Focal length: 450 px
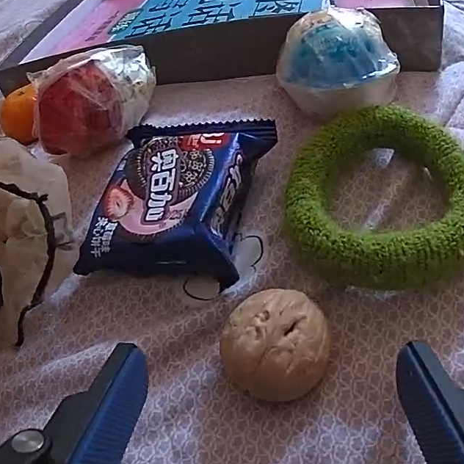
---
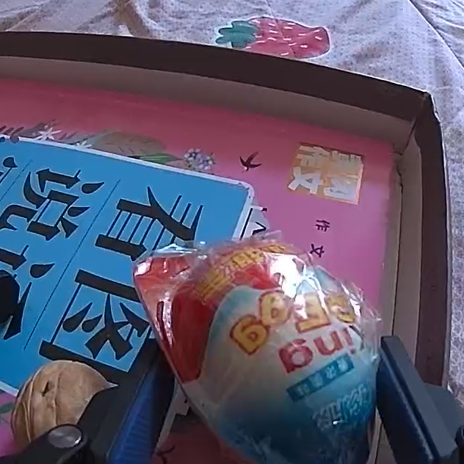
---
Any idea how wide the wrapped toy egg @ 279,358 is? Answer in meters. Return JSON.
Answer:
{"result_m": 0.048}
